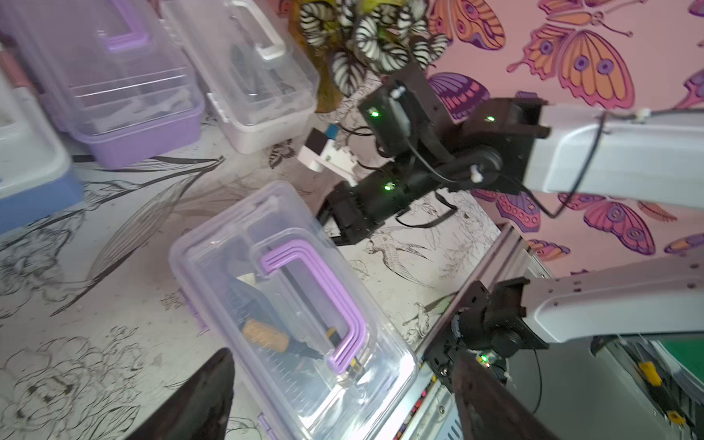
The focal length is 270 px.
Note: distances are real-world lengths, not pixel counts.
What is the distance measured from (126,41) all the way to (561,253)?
2.771 ft

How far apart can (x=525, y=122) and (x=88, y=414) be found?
49.9 centimetres

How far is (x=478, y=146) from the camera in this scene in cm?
23.6

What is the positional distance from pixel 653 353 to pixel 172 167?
3.550 feet

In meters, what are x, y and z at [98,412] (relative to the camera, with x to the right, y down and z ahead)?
(-0.263, 0.187, 0.273)

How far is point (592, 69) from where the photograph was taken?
43.4 cm

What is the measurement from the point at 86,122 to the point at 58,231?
129 mm

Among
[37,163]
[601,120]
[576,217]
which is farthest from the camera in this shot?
[576,217]

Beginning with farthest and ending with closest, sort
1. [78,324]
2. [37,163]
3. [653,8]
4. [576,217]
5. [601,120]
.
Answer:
1. [576,217]
2. [653,8]
3. [78,324]
4. [37,163]
5. [601,120]

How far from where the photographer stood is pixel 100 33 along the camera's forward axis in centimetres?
31.4

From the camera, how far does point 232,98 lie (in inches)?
15.01

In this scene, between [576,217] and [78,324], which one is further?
[576,217]

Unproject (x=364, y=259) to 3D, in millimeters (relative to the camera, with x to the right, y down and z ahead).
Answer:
(20, 64, 466)

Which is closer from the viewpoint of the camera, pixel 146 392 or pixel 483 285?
pixel 146 392

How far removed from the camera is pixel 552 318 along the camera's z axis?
12.82 inches

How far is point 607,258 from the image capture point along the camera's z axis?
0.547 metres

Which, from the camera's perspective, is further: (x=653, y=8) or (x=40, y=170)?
(x=653, y=8)

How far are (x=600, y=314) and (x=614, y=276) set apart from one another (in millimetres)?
43

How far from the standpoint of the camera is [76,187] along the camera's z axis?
1.053 feet

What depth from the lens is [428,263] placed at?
0.517 meters

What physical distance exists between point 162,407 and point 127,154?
40.2cm

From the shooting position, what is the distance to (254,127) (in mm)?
397

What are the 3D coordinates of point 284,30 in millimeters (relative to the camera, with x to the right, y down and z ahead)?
(-109, -285, 420)
